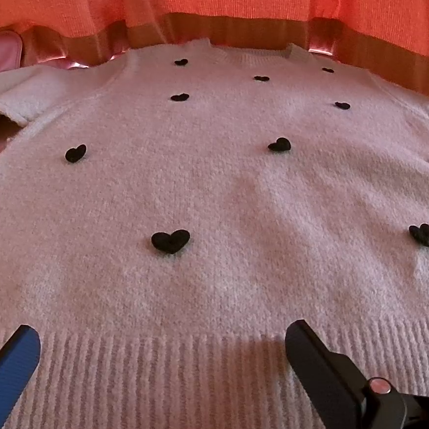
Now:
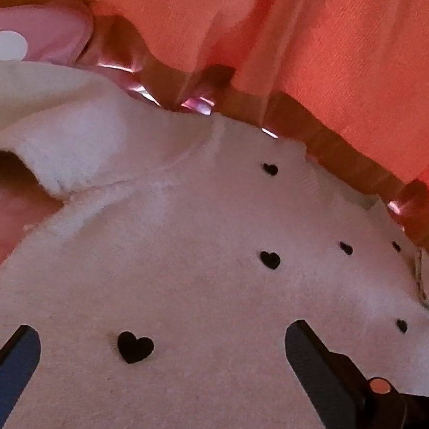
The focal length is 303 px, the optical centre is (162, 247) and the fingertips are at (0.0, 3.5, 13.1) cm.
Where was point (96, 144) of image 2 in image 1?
[43, 94]
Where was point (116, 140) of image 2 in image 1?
[59, 90]
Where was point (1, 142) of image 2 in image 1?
out of view
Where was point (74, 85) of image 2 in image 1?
[23, 77]
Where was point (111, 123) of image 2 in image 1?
[52, 84]
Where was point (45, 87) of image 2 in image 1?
[3, 85]
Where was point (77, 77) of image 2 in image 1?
[23, 71]
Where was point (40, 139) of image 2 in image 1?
[4, 98]
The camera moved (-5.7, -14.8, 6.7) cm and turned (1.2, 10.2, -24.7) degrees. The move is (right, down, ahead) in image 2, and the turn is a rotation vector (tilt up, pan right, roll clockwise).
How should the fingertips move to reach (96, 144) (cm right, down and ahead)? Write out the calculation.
Match in image 1: (43, 94)
Lens distortion: too large to triangulate
Depth ≈ 20.4 cm
Right of the camera ≈ -4.8 cm
Down from the camera ≈ -7.4 cm
Offset = (right, down, depth) − fingertips = (-4.8, -7.4, 20.4) − (0.0, 3.5, 13.1) = (-4.8, -10.9, 7.3) cm
Between the fingers? no
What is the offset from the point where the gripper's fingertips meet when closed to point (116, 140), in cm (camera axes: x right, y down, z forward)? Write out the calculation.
Match in image 1: (59, 90)
Lens distortion: too large to triangulate
Depth ≈ 22.3 cm
Right of the camera ≈ -3.6 cm
Down from the camera ≈ -8.3 cm
Offset = (right, down, depth) − fingertips = (-3.6, -8.3, 22.3) − (0.0, 3.5, 13.1) = (-3.6, -11.8, 9.2) cm
Between the fingers? no
